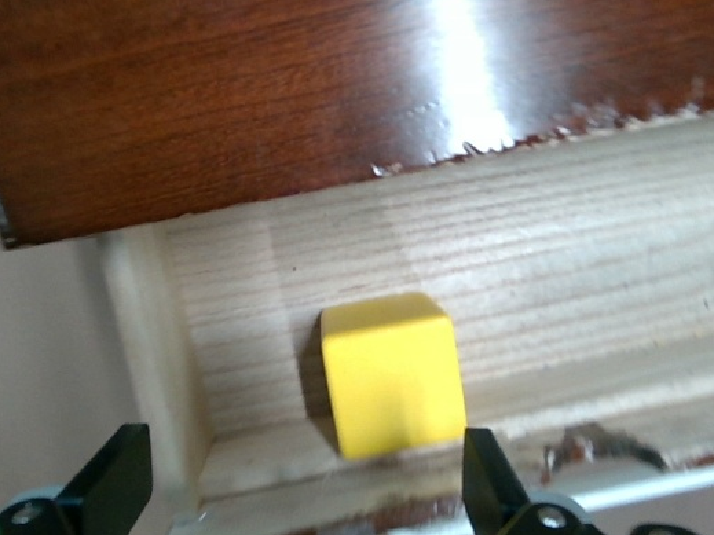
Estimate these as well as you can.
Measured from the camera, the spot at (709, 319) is 26.2 centimetres away.
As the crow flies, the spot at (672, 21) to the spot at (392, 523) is 18.5 centimetres.
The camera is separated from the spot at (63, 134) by 14.5 centimetres.
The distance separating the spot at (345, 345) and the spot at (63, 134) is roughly 11.6 centimetres.
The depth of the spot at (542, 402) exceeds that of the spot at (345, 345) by 3.4 centimetres.
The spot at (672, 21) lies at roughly 15.2 centimetres from the camera.
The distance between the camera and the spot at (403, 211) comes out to 24.3 centimetres.
